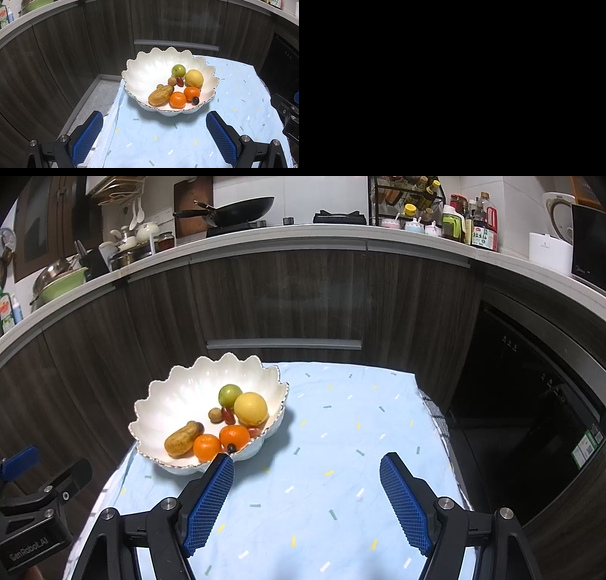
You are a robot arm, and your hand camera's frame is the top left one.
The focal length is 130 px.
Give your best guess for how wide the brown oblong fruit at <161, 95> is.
1.6 inches

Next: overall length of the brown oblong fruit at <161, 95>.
3.0 inches

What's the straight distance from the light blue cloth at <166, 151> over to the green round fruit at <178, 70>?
9.8 inches

